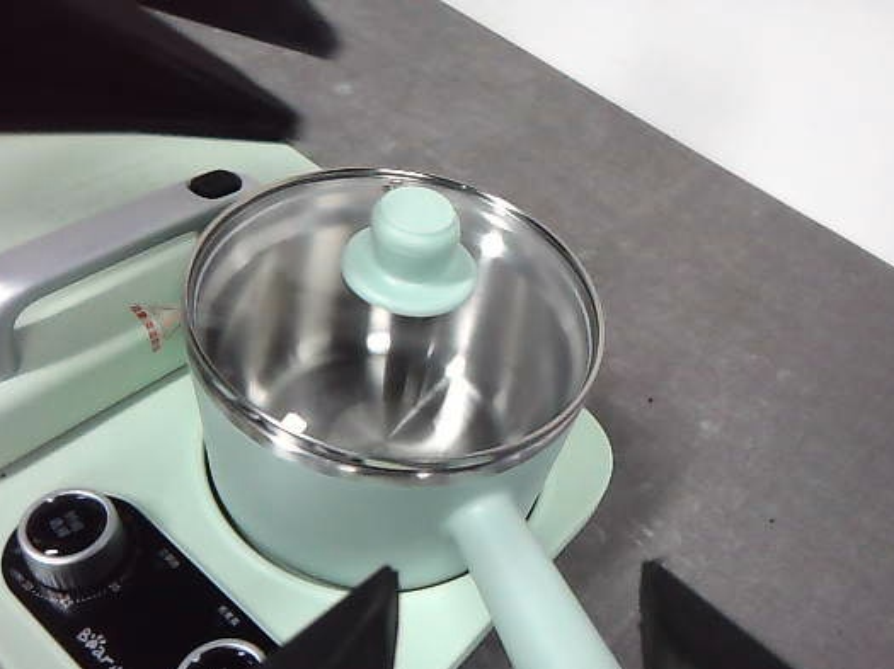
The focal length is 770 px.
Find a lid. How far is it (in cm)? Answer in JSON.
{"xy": [460, 356], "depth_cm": 33.1}
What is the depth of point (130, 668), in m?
0.27
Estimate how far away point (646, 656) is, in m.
0.12
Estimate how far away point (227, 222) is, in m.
0.30
